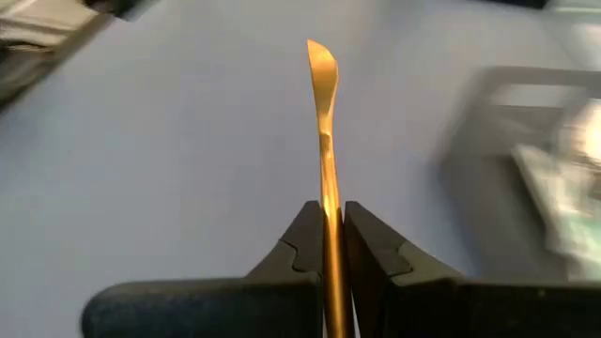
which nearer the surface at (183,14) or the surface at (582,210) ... the surface at (582,210)
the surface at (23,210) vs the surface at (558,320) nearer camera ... the surface at (558,320)
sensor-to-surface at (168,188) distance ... 21.7 cm
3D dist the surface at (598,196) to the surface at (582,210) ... 1.7 cm
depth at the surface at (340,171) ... 24.1 cm
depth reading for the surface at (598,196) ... 19.9 cm
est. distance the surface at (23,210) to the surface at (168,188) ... 9.0 cm
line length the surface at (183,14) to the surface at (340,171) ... 29.2 cm
